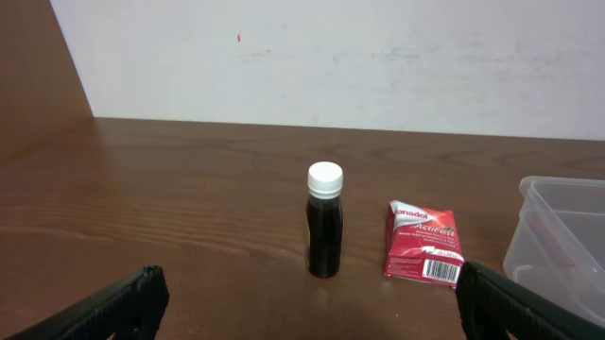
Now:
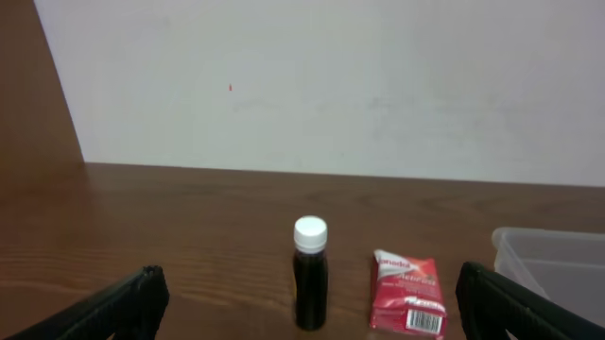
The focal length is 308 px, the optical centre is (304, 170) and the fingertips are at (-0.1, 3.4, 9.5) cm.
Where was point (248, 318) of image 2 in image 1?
[260, 266]
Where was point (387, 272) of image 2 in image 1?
[403, 222]
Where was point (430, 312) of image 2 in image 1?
[448, 261]
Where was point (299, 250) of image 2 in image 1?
[313, 196]
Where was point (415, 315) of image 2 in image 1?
[432, 265]
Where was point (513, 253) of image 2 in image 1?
[544, 203]
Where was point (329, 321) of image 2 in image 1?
[342, 269]
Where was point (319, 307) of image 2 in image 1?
[332, 255]
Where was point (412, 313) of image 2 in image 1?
[429, 262]
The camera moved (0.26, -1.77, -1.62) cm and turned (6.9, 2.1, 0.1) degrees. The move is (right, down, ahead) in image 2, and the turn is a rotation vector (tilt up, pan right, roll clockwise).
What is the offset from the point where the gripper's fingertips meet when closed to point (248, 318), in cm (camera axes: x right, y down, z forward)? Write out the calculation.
In image 1: (260, 266)
Lens distortion: small
Corrected for the turn = (260, 266) rotated by (-6.9, -2.1, -0.1) degrees = (246, 309)
Shift in y = 309 − 318 = -9 px, too small to triangulate
Depth ≈ 31.6 cm
Right of the camera = (x − centre x) × depth ÷ focal length = (248 − 304) × 31.6 ÷ 308 = -5.7 cm
Down from the camera = (y − centre y) × depth ÷ focal length = (318 − 170) × 31.6 ÷ 308 = 15.2 cm
From the fingertips = (right, down, depth) − fingertips = (-5.7, 15.2, 31.6) − (-0.1, 3.4, 9.5) = (-5.6, 11.8, 22.1) cm
Between the fingers? no
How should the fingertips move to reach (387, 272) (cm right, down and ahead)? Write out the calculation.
In image 1: (403, 222)
Lens distortion: small
Corrected for the turn = (403, 222) rotated by (-6.9, -2.1, -0.1) degrees = (393, 260)
Shift in y = 260 − 272 = -12 px
Pixels from centre = 260 − 170 = 90 px
Depth = (focal length × move down − pixels from centre × move ahead) ÷ shift = (308 × (-1.77) − 90 × (-1.62)) ÷ (-12) = (-545.16 − (-145.8)) ÷ (-12) = -399.36 ÷ (-12) = 33.3 cm
Right of the camera = (x − centre x) × depth ÷ focal length = (387 − 304) × 33.3 ÷ 308 = 9.0 cm
Down from the camera = (y − centre y) × depth ÷ focal length = (272 − 170) × 33.3 ÷ 308 = 11.0 cm
From the fingertips = (right, down, depth) − fingertips = (9.0, 11.0, 33.3) − (-0.1, 3.4, 9.5) = (9.1, 7.6, 23.8) cm
Between the fingers? no
